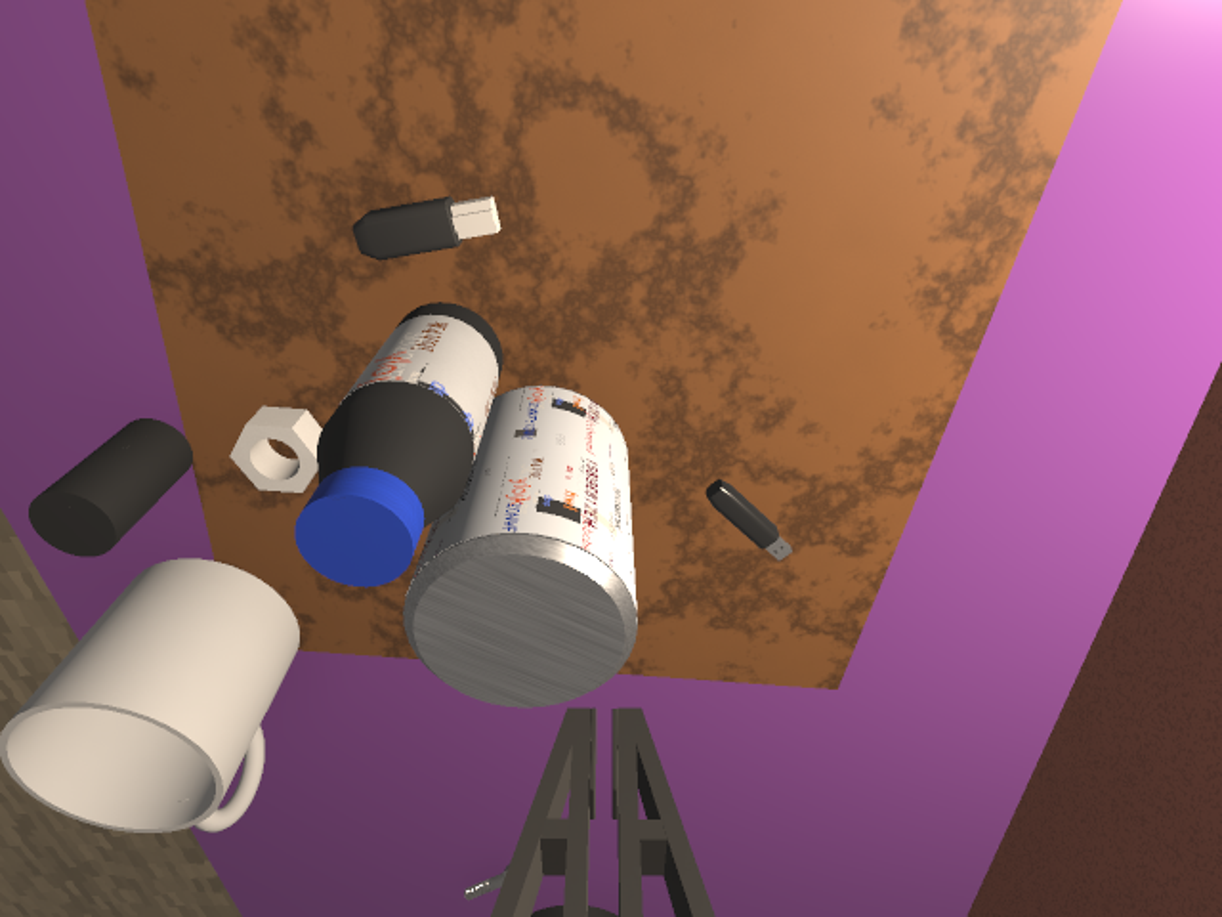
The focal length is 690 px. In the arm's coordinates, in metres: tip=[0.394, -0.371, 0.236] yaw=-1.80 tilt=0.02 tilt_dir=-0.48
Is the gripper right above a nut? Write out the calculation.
Nut: at (270, 461)
Where the gripper would land: (604, 350)
Offset right in the image ≈ -0.146 m
Offset up in the image ≈ -0.049 m
Image right, in the arm's axes = (cos(yaw), sin(yaw)) = (cos(-1.80), sin(-1.80)) = (-0.227, -0.974)
Image up, in the arm's axes = (-sin(yaw), cos(yaw)) = (0.974, -0.227)
Move = offset right × image right + offset up × image up = -0.146 × (-0.227, -0.974) + (-0.049) × (0.974, -0.227) = (-0.015, 0.153) m
Goal = tip + move = (0.394, -0.371) + (-0.015, 0.153) = (0.379, -0.218) m
Distance to move = √((-0.015)² + 0.153²) = 0.154 m
Lined up (within 0.02 m)? 0.154 ≥ 0.02, so no
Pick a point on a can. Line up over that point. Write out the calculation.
Can: at (531, 558)
Where the gripper would land: (604, 350)
Offset right in the image ≈ -0.020 m
Offset up in the image ≈ -0.019 m
Image right, in the arm's axes = (cos(yaw), sin(yaw)) = (cos(-1.80), sin(-1.80)) = (-0.227, -0.974)
Image up, in the arm's axes = (-sin(yaw), cos(yaw)) = (0.974, -0.227)
Move = offset right × image right + offset up × image up = -0.020 × (-0.227, -0.974) + (-0.019) × (0.974, -0.227) = (-0.014, 0.024) m
Goal = tip + move = (0.394, -0.371) + (-0.014, 0.024) = (0.380, -0.347) m
Distance to move = √((-0.014)² + 0.024²) = 0.028 m
Lined up to begin with (within 0.02 m)? 0.028 ≥ 0.02, so no
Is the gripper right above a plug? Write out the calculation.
Plug: at (424, 226)
Where the gripper would land: (604, 350)
Offset right in the image ≈ -0.064 m
Offset up in the image ≈ 0.053 m
Image right, in the arm's axes = (cos(yaw), sin(yaw)) = (cos(-1.80), sin(-1.80)) = (-0.227, -0.974)
Image up, in the arm's axes = (-sin(yaw), cos(yaw)) = (0.974, -0.227)
Move = offset right × image right + offset up × image up = -0.064 × (-0.227, -0.974) + 0.053 × (0.974, -0.227) = (0.066, 0.050) m
Goal = tip + move = (0.394, -0.371) + (0.066, 0.050) = (0.460, -0.321) m
Distance to move = √(0.066² + 0.050²) = 0.083 m
Lined up (within 0.02 m)? 0.083 ≥ 0.02, so no
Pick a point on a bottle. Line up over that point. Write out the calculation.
Bottle: at (400, 446)
Where the gripper would land: (604, 350)
Offset right in the image ≈ -0.056 m
Offset up in the image ≈ 0.013 m (measured in the arm's xy plane; from this camera angle, the point appears below the landing spot)
Image right, in the arm's axes = (cos(yaw), sin(yaw)) = (cos(-1.80), sin(-1.80)) = (-0.227, -0.974)
Image up, in the arm's axes = (-sin(yaw), cos(yaw)) = (0.974, -0.227)
Move = offset right × image right + offset up × image up = -0.056 × (-0.227, -0.974) + 0.013 × (0.974, -0.227) = (0.025, 0.052) m
Goal = tip + move = (0.394, -0.371) + (0.025, 0.052) = (0.419, -0.319) m
Distance to move = √(0.025² + 0.052²) = 0.058 m
Lined up to begin with (within 0.02 m)? 0.058 ≥ 0.02, so no
